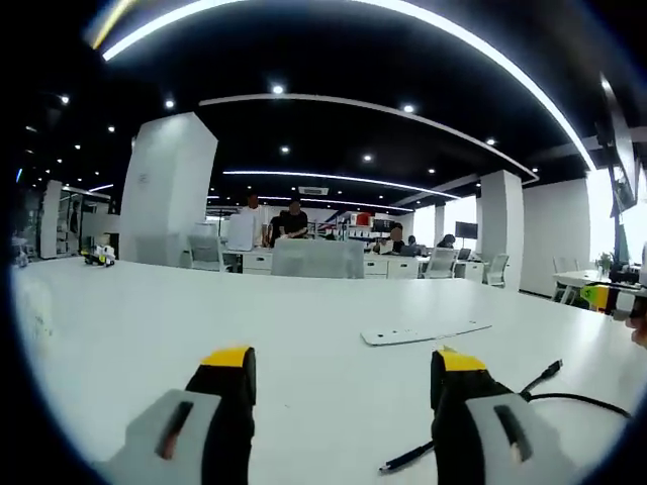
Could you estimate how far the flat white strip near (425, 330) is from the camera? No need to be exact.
around 36 centimetres
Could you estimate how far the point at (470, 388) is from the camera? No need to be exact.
around 6 centimetres
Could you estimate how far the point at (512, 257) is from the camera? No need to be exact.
around 311 centimetres
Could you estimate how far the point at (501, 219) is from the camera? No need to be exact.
around 320 centimetres
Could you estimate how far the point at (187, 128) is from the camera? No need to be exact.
around 188 centimetres
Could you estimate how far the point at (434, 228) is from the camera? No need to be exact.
around 580 centimetres
